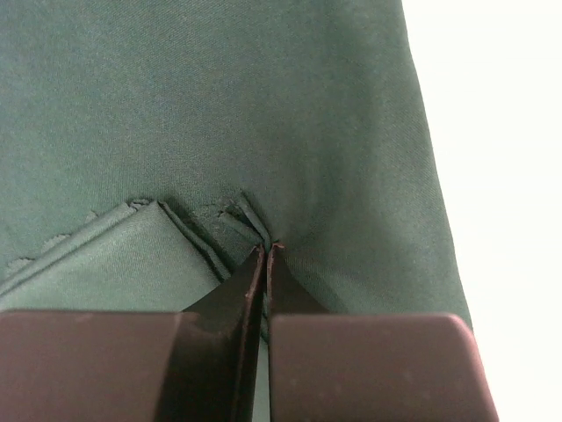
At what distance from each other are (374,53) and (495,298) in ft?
0.357

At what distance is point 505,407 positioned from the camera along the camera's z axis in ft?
0.559

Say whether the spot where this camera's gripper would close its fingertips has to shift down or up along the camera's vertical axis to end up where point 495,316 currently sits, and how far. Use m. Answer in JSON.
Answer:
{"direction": "down", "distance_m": 0.026}

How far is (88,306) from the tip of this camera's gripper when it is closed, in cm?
8.4

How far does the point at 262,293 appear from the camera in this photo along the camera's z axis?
0.307 feet

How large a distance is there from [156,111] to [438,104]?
96 millimetres

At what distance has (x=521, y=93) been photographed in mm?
102

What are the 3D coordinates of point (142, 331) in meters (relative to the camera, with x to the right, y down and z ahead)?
(-0.013, 0.011, 0.033)

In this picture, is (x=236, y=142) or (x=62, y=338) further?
(x=236, y=142)

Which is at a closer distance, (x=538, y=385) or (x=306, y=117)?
(x=306, y=117)

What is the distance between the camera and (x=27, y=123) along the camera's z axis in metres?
0.128

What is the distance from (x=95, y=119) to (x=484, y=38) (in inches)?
5.20

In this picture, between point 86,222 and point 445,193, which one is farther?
point 86,222

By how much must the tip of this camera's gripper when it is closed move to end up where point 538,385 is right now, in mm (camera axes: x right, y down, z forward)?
(128, 63, 11)

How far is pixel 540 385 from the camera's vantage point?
161 mm

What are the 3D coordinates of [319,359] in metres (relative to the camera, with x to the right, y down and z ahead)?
(0.003, 0.013, 0.031)

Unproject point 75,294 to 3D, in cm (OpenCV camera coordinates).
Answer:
(-9.1, 3.5, 15.1)

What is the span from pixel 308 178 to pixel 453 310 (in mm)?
81

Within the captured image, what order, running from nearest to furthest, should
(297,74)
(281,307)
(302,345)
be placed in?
(302,345)
(281,307)
(297,74)

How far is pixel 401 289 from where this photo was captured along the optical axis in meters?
0.137

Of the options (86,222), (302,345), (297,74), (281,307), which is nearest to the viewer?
(302,345)

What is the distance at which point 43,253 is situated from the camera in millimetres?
147

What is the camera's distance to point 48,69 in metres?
0.120

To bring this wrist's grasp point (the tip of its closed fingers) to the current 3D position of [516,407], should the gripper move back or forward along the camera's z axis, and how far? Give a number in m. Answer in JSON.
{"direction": "forward", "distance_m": 0.020}

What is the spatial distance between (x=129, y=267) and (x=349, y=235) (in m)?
0.093

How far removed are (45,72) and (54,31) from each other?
1.5 centimetres

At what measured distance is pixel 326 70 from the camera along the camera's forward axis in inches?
4.38
